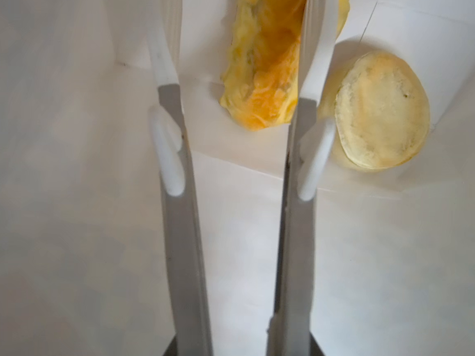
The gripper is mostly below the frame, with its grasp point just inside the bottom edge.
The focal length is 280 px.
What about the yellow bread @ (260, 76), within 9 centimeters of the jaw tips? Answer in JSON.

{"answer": false}

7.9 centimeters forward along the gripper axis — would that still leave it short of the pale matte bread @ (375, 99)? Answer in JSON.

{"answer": true}

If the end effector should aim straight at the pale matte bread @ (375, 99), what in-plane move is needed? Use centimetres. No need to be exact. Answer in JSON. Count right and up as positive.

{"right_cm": 10, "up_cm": 6}

